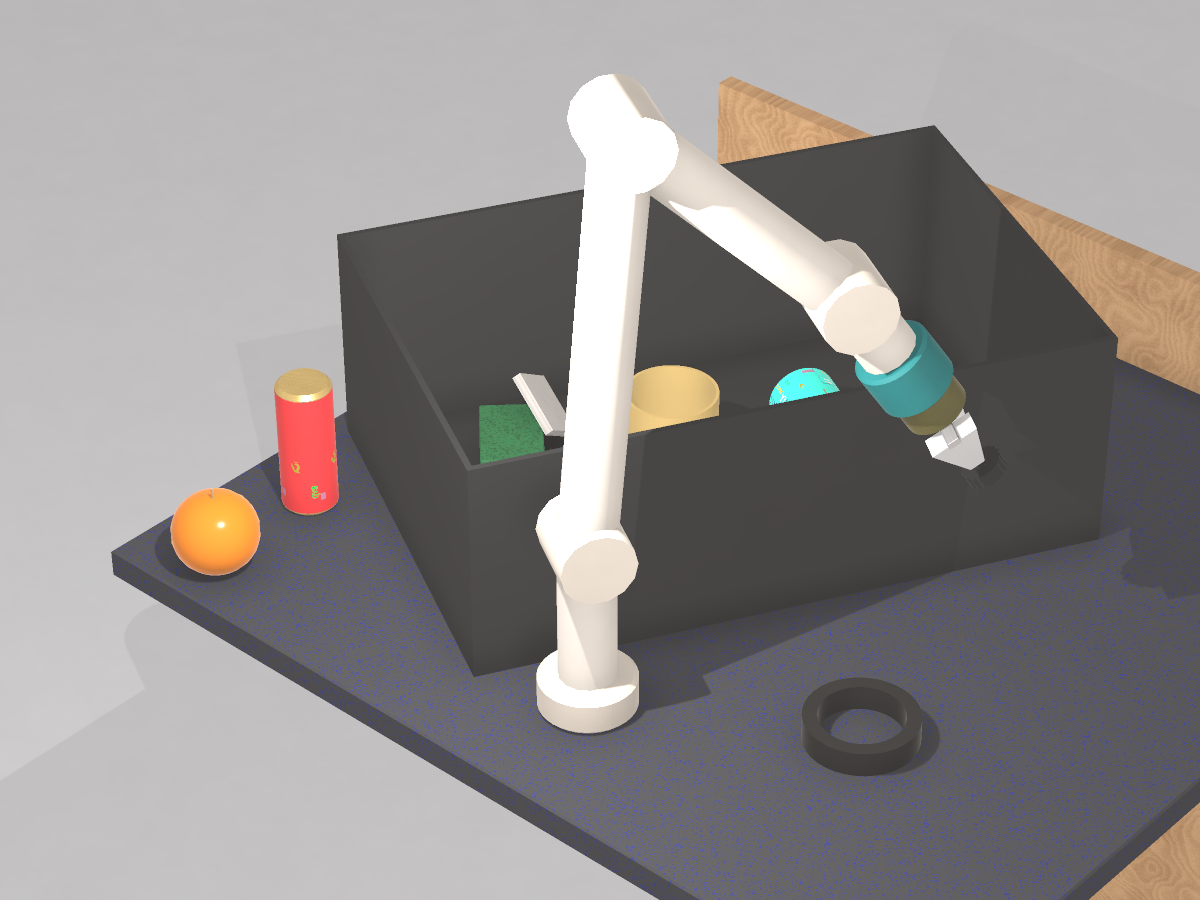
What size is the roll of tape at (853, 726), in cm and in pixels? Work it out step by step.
Real size ≈ 10.1 cm
Endpoints: (801, 726), (921, 726)
Size in pixels = 921 - 801 = 120 px
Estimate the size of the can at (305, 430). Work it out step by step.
Real size ≈ 13.9 cm
Endpoints: (302, 368), (310, 514)
Size in pixels = sqrt((310 - 302)^2 + (514 - 368)^2) = 146 px
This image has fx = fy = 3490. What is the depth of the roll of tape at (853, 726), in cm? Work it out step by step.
Distance = focal length * real size / size in pixels = 3490 * 10.1 / 120 = 293.7 cm
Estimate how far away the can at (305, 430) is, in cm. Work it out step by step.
Distance = focal length * real size / size in pixels = 3490 * 13.9 / 146 = 332.3 cm
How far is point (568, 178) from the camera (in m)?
5.16
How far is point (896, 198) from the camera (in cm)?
340.8
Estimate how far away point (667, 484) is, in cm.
299.2
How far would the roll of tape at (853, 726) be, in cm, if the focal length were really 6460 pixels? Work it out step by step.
Distance = focal length * real size / size in pixels = 6460 * 10.1 / 120 = 543.7 cm
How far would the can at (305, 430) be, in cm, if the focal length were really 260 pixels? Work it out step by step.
Distance = focal length * real size / size in pixels = 260 * 13.9 / 146 = 24.8 cm
